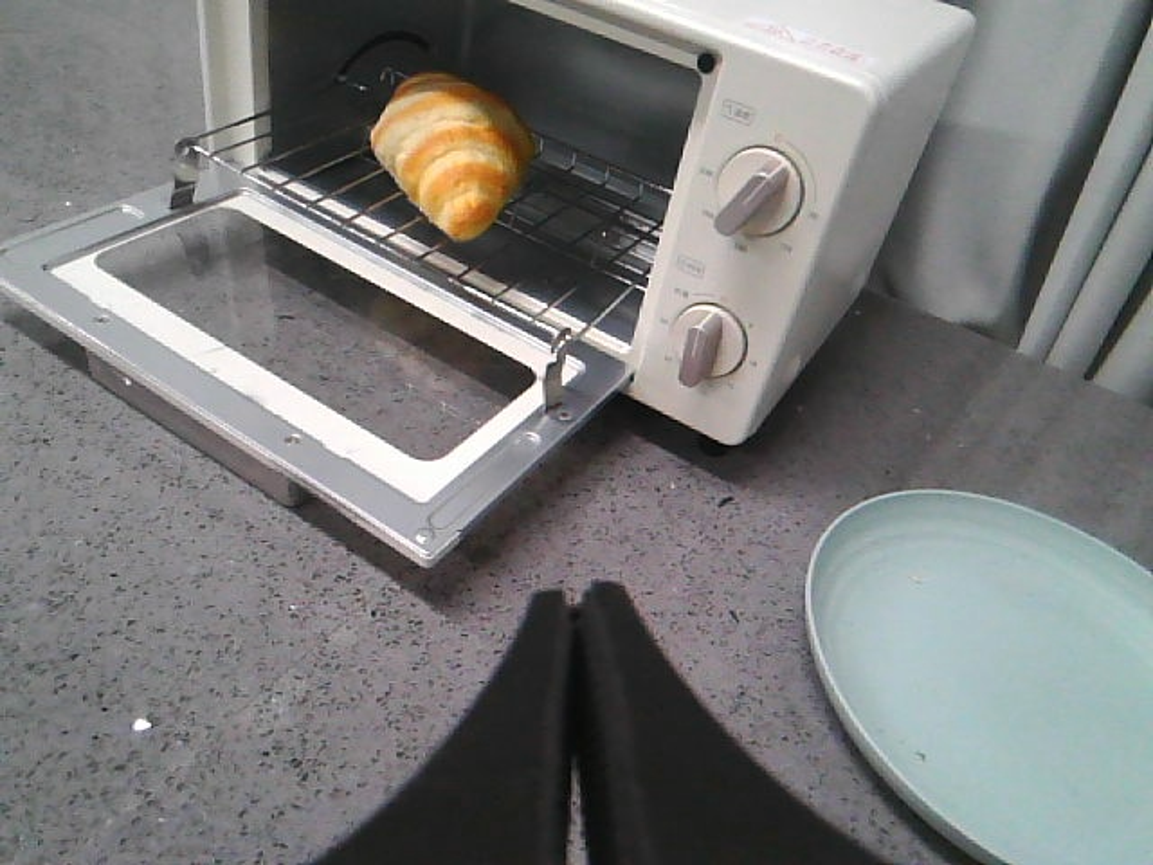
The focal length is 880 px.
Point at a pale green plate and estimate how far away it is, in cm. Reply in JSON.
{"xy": [982, 631], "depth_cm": 39.4}
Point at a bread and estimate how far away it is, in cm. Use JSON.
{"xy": [451, 139], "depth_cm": 43.5}
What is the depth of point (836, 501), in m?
0.45
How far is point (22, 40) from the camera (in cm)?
71.9
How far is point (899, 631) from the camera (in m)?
0.39
